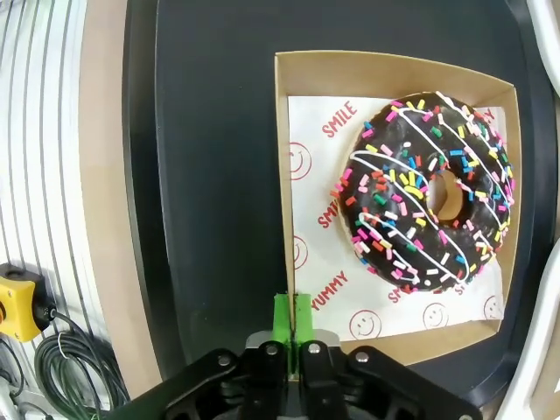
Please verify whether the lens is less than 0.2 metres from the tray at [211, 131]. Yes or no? yes
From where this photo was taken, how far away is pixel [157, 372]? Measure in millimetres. It's 175 millimetres away.
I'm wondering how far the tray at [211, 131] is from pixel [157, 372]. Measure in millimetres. I'd say 151 millimetres.
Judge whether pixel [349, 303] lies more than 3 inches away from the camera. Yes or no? yes
